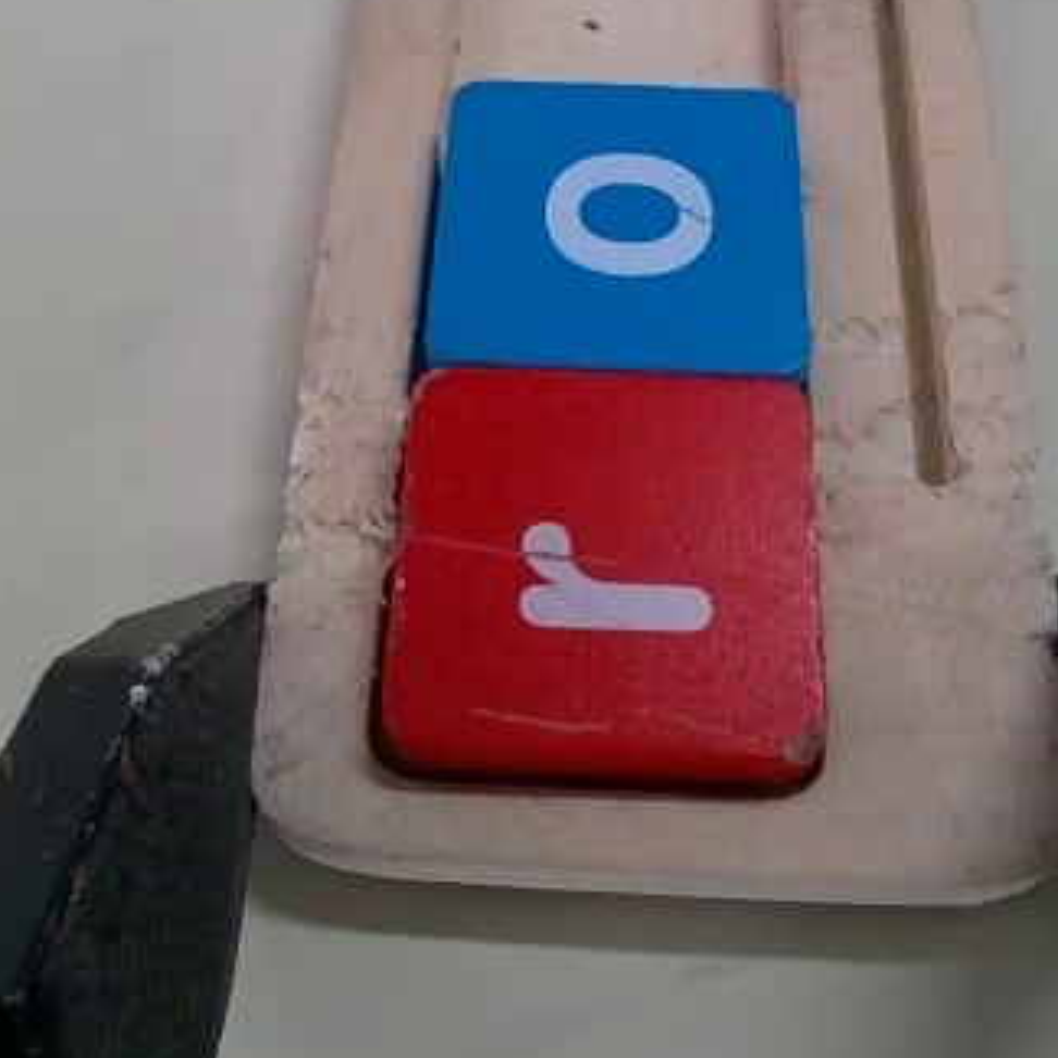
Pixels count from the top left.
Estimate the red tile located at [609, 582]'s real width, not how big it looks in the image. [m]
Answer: Approximately 0.031 m
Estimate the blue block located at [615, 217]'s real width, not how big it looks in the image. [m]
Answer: Approximately 0.030 m
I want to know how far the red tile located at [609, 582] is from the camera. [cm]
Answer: Approximately 9.5 cm
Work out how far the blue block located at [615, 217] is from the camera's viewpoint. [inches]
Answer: Approximately 4.3 in
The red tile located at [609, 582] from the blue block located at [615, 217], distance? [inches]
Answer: Approximately 1.3 in
